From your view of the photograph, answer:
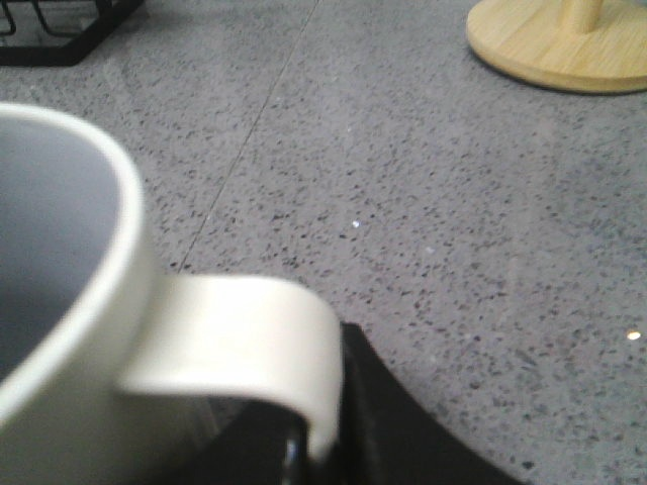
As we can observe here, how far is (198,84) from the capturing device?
298 mm

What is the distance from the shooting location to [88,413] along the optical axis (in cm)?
6.1

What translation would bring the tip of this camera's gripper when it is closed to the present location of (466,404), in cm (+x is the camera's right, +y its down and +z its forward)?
(3.7, 1.4, 1.6)

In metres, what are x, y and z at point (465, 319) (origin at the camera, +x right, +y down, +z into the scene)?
(0.043, 0.027, 0.155)

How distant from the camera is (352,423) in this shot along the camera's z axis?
0.264 feet

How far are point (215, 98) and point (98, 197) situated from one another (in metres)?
0.205

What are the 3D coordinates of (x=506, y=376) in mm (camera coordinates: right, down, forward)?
(50, 40, 139)

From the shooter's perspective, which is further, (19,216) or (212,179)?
(212,179)

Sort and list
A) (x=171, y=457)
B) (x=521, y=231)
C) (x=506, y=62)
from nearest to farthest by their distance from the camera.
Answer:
(x=171, y=457) → (x=521, y=231) → (x=506, y=62)

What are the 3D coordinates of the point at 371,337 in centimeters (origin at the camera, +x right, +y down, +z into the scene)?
(1.3, 3.2, 15.2)

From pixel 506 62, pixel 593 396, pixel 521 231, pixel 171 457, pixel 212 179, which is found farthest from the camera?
pixel 506 62

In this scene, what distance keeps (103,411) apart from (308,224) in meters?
0.135

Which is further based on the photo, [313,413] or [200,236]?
[200,236]

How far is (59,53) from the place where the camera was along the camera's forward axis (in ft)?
1.071

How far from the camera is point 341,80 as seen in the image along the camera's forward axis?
0.290 meters

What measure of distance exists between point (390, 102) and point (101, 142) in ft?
0.665

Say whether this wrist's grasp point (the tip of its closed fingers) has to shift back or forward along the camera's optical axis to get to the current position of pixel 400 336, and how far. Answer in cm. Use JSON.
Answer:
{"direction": "forward", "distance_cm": 3.4}

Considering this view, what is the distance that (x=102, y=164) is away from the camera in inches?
3.33

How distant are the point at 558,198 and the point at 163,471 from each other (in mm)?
172

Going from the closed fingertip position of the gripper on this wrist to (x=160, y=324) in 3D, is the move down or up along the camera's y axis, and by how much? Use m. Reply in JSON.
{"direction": "up", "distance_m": 0.019}

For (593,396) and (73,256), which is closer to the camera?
(73,256)

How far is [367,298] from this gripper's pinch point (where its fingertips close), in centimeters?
4.9

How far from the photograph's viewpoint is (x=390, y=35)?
0.337 metres

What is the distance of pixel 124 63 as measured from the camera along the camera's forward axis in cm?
32.9

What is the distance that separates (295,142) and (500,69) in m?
0.126

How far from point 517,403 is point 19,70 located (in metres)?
0.358

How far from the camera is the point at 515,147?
227 mm
